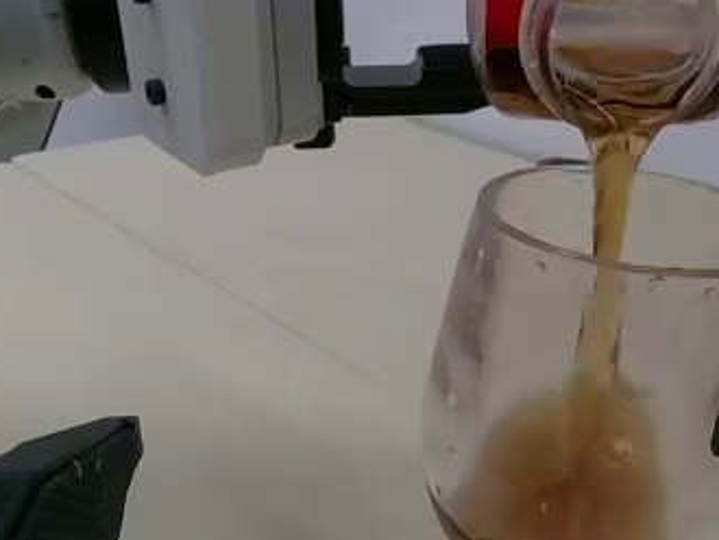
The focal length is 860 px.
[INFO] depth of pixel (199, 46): 18.2 cm
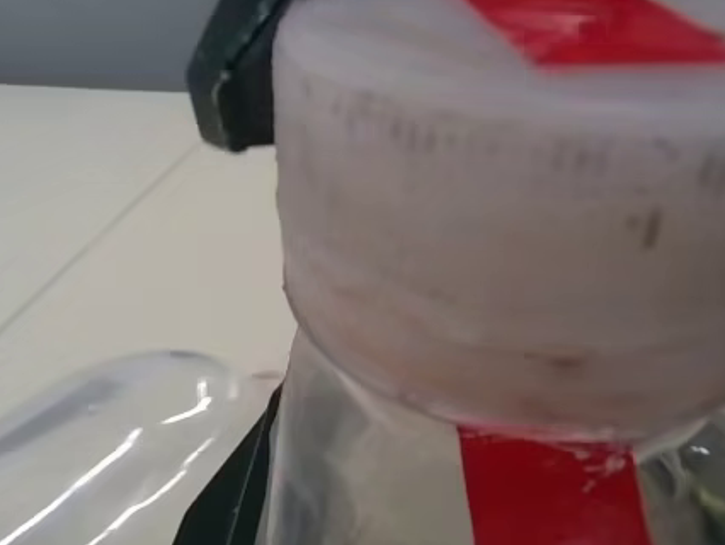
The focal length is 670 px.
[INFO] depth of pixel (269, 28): 6.2 cm
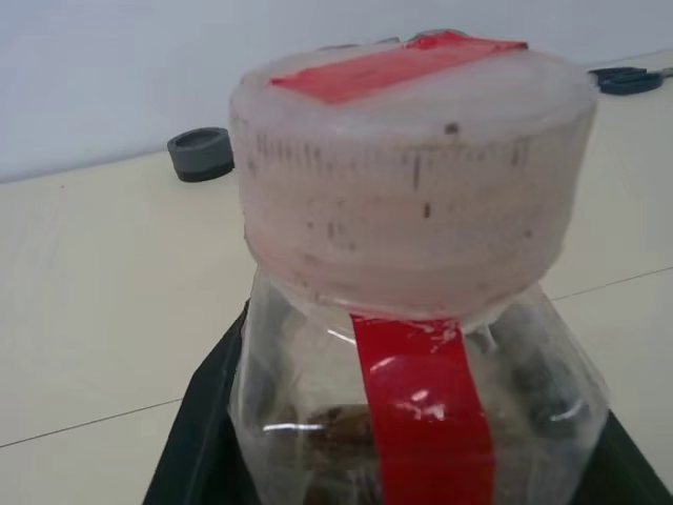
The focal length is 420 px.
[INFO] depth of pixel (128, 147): 50.8 cm
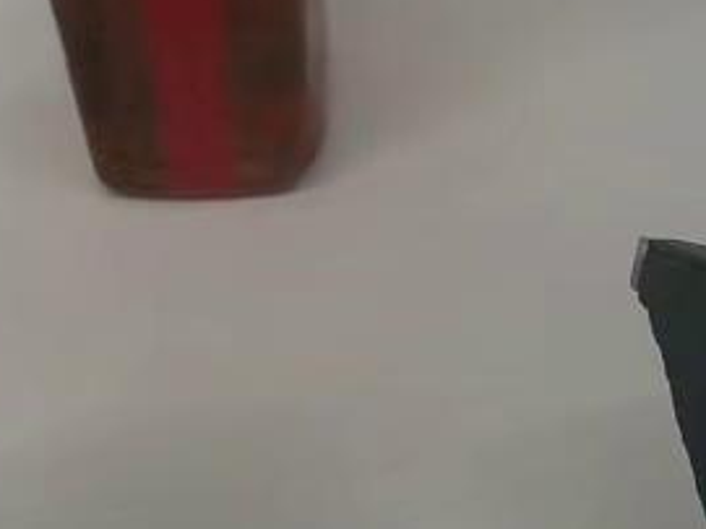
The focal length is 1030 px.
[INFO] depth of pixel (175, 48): 17.1 cm
